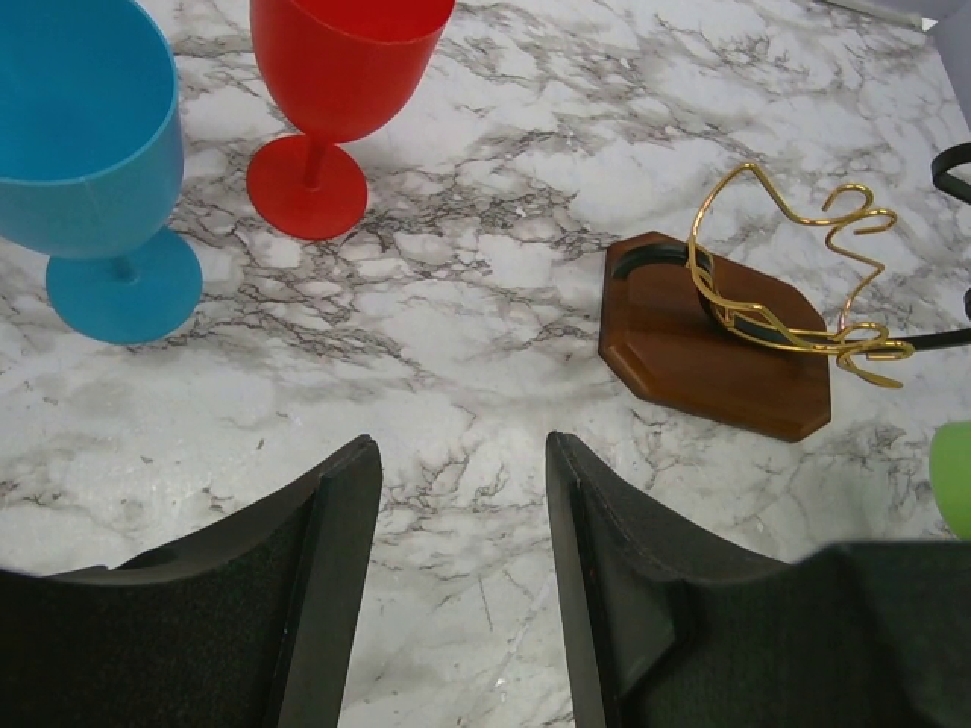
### If the blue plastic goblet at (88, 82) and the red plastic goblet at (342, 61) exchange spots in this image, where does the blue plastic goblet at (88, 82) sit relative to the red plastic goblet at (342, 61), right or left?
right

### If the image were mirrored left-to-right, which side would the blue plastic goblet at (88, 82) be on relative to the red plastic goblet at (342, 61), right or left?
right

